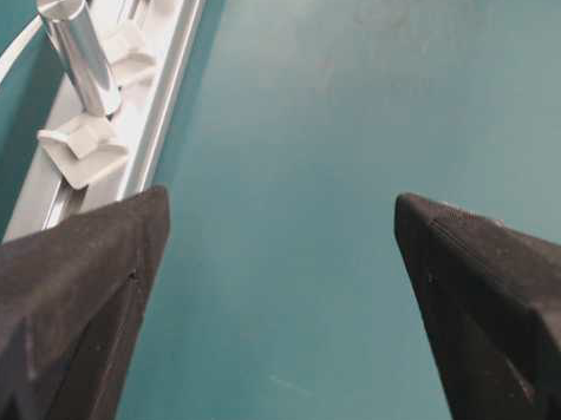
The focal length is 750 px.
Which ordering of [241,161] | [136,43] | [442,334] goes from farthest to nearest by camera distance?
1. [241,161]
2. [136,43]
3. [442,334]

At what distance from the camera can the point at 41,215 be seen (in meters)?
0.213

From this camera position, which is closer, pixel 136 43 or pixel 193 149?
pixel 136 43

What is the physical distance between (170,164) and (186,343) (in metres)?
0.062

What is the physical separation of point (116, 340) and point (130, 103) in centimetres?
11.2

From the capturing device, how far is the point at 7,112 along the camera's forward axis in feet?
0.864

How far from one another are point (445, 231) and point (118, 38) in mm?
141

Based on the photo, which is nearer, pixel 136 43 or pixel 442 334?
pixel 442 334

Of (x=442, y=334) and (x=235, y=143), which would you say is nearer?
(x=442, y=334)

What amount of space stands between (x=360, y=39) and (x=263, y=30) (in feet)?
0.118

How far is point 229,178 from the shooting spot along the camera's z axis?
0.834 feet

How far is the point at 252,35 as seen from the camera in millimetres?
275

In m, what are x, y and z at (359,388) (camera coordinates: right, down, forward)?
(0.024, 0.054, 0.229)

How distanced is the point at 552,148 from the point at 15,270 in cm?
20.4

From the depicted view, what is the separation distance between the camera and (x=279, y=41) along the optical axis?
0.275 m

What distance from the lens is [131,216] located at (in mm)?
140

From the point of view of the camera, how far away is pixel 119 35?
0.763 feet

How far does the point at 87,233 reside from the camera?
0.128m

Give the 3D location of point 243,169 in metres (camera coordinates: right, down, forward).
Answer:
(-0.012, -0.014, 0.256)

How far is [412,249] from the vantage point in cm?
15.2

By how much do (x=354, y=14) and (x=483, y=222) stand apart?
0.537 feet

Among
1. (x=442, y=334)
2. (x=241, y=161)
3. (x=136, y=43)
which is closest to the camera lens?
(x=442, y=334)

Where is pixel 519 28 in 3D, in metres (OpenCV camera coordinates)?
(0.089, -0.067, 0.278)
